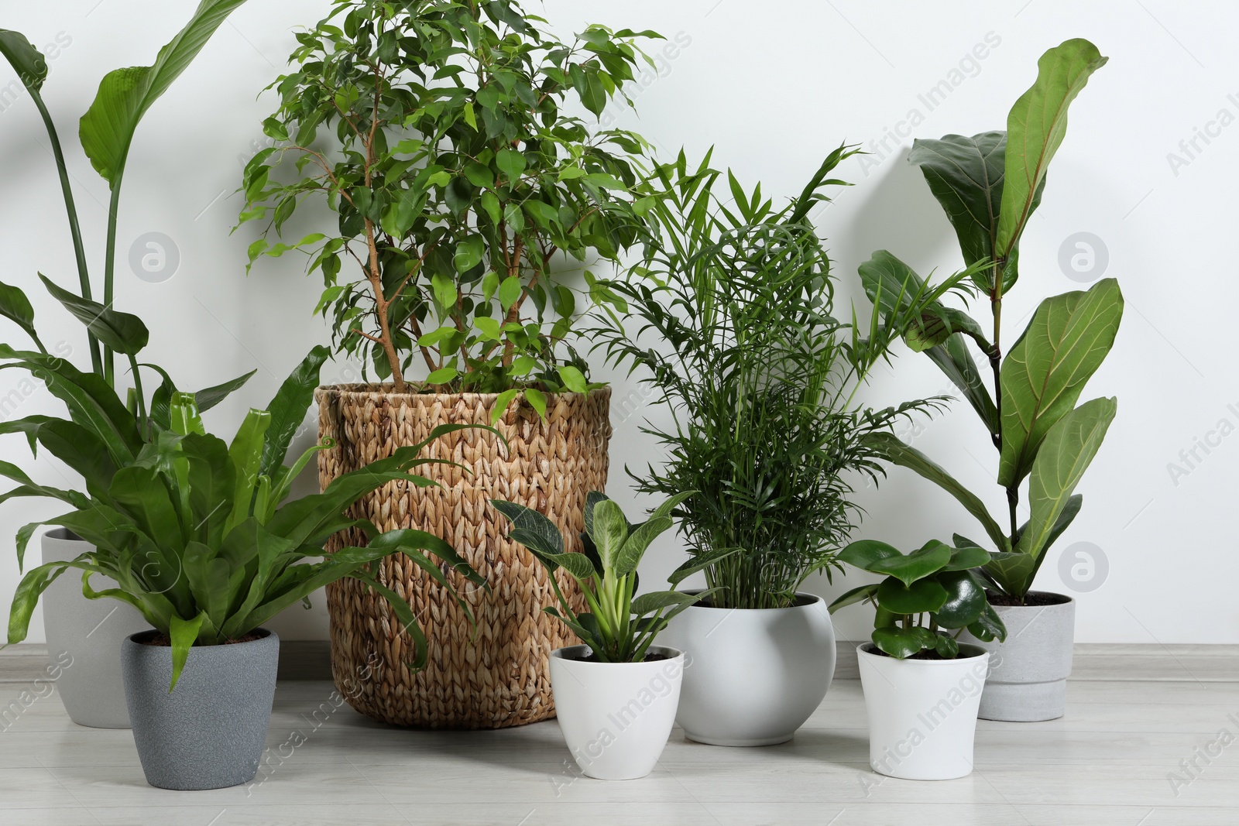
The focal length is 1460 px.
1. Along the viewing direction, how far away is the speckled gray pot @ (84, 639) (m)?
1.53 metres
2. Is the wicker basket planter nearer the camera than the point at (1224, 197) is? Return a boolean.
true
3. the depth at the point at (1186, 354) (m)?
1.74 metres
